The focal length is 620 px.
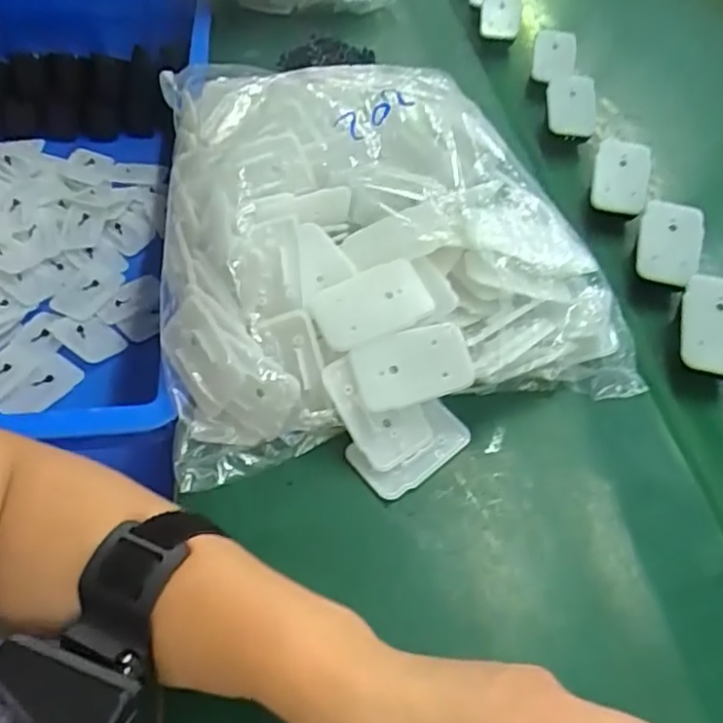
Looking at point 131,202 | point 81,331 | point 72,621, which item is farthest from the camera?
point 131,202

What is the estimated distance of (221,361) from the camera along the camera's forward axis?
0.359 meters

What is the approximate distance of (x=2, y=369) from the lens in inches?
21.09

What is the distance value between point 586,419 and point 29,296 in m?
0.491

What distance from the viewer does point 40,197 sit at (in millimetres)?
620

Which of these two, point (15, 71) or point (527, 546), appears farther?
point (15, 71)

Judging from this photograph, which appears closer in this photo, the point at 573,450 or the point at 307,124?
the point at 573,450

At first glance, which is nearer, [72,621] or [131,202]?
[72,621]

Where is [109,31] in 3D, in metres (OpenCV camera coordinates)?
(-0.282, -0.369, 0.697)

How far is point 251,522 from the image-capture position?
336 millimetres

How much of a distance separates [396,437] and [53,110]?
23.42 inches

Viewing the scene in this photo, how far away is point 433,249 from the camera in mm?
381

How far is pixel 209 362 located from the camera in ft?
1.192

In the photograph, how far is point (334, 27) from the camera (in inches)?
24.19

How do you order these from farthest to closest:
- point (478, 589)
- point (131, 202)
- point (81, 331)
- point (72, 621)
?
point (131, 202) → point (81, 331) → point (478, 589) → point (72, 621)

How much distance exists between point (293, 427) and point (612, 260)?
0.295 m

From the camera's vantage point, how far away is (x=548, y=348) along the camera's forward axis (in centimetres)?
37.7

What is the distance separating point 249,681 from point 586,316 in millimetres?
272

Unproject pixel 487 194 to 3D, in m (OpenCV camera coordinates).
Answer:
(0.086, -0.113, 0.422)

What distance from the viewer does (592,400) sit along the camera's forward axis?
1.268ft

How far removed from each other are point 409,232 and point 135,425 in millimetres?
198

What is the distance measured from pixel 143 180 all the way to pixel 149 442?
39.9 cm

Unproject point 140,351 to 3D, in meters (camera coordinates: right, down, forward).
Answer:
(-0.197, -0.009, 0.556)
